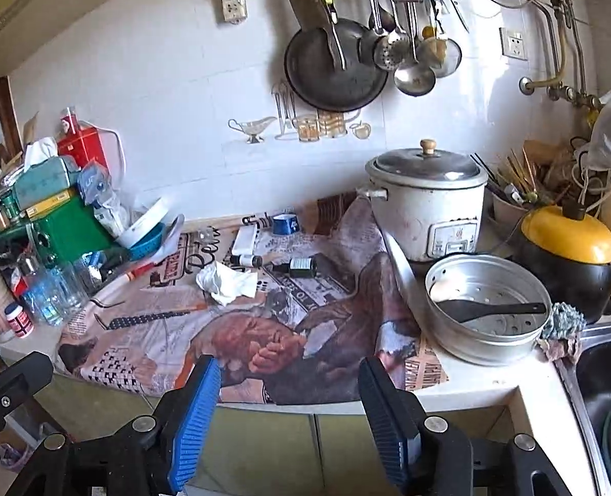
- Distance, the point at column 324, row 40 to the point at column 43, row 328? Answer in cm. Tell me briefly.
- Somewhere around 96.0 cm.
- distance camera the point at column 476, row 355
Answer in cm. Answer in a sentence.
- It's 38.7 cm away.
- Quick one: depth of the point at column 122, row 299? Answer in cm. Tell me briefly.
- Roughly 65.8 cm from the viewpoint.
- Calculate the distance from the point at column 476, row 355 to the point at column 293, row 245. Answer in cm. Tell me briefly.
- About 50.1 cm, straight-line.
- Please compute the straight-line distance between the point at column 366, row 206 and the point at column 74, row 254. Answer in cm. Tell me briefly.
- Around 76.7 cm.
- From the camera, how far is the point at column 43, row 328? Answer in cm. Tell me briefly.
- About 58.1 cm from the camera.
- Let me know the depth of the point at column 366, row 206. Answer in cm. Answer in a sentence.
- It's roughly 66.7 cm from the lens.
- Distance of the point at column 324, row 40 from the lens? Answer in cm. Answer in a sentence.
- It's about 57.9 cm away.
